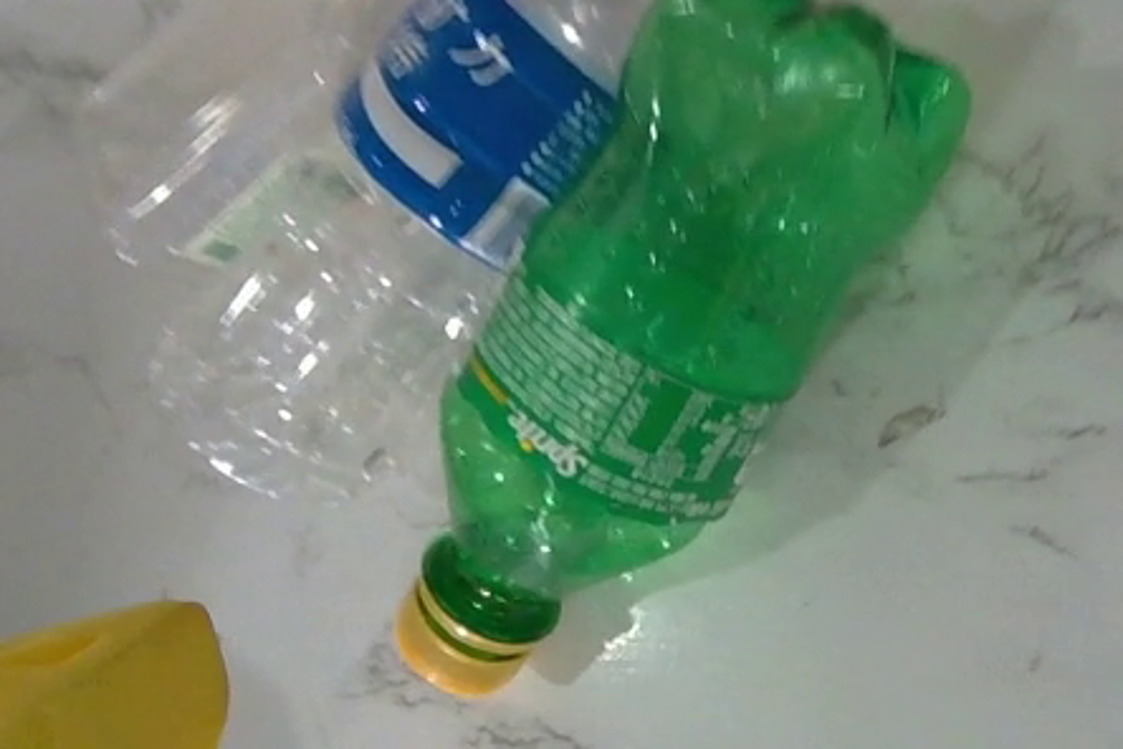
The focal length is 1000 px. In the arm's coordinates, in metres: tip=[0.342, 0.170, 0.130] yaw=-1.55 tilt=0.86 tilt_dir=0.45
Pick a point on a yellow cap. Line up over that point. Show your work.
Yellow cap: at (464, 651)
Spot straight below the gripper: (972, 640)
Gap right in the image ~ -0.098 m
Gap up in the image ~ -0.003 m
Image right, in the arm's axes = (cos(yaw), sin(yaw)) = (cos(-1.55), sin(-1.55)) = (0.021, -1.000)
Image up, in the arm's axes = (-sin(yaw), cos(yaw)) = (1.000, 0.021)
Move = gap right * image right + gap up * image up = -0.098 * (0.021, -1.000) + (-0.003) * (1.000, 0.021) = (-0.005, 0.098) m
New position = tip + move = (0.342, 0.170) + (-0.005, 0.098) = (0.337, 0.268) m
Distance to move = sqrt((-0.005)**2 + 0.098**2) = 0.098 m
Lined up to begin with (within 0.02 m)? 0.098 >= 0.02, so no
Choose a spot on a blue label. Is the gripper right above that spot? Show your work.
Blue label: at (464, 117)
Spot straight below the gripper: (972, 640)
Gap right in the image ~ -0.076 m
Gap up in the image ~ 0.098 m
Image right, in the arm's axes = (cos(yaw), sin(yaw)) = (cos(-1.55), sin(-1.55)) = (0.021, -1.000)
Image up, in the arm's axes = (-sin(yaw), cos(yaw)) = (1.000, 0.021)
Move = gap right * image right + gap up * image up = -0.076 * (0.021, -1.000) + 0.098 * (1.000, 0.021) = (0.096, 0.078) m
New position = tip + move = (0.342, 0.170) + (0.096, 0.078) = (0.438, 0.248) m
Distance to move = sqrt(0.096**2 + 0.078**2) = 0.124 m
Lined up (within 0.02 m)? 0.124 >= 0.02, so no
